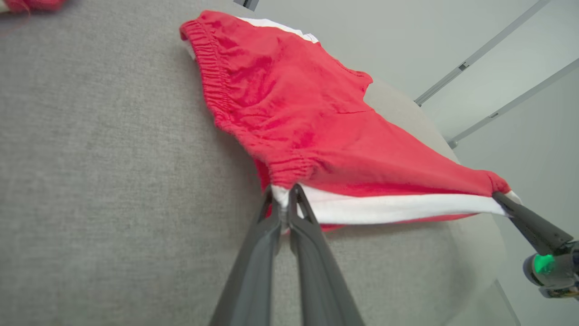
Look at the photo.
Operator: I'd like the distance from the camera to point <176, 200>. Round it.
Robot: About 13cm from the camera.
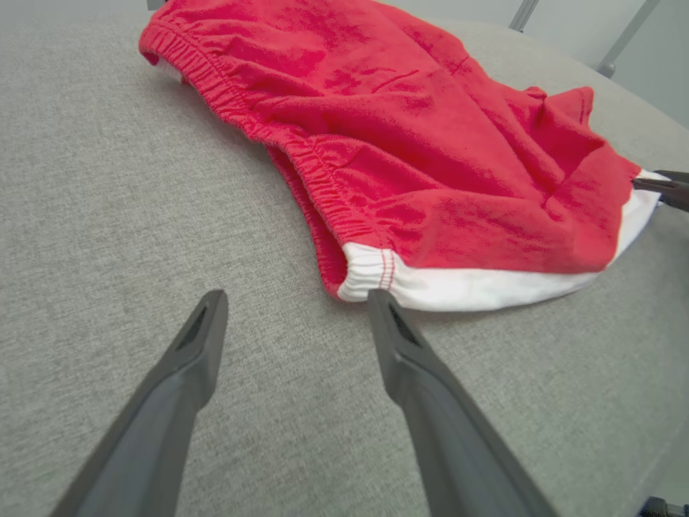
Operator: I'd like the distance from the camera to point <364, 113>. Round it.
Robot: About 17cm from the camera.
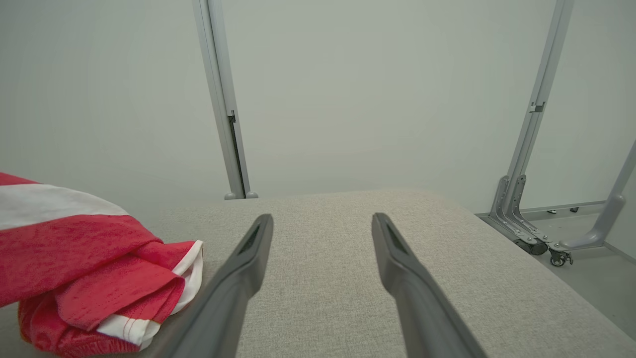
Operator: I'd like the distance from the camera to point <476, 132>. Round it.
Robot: About 85cm from the camera.
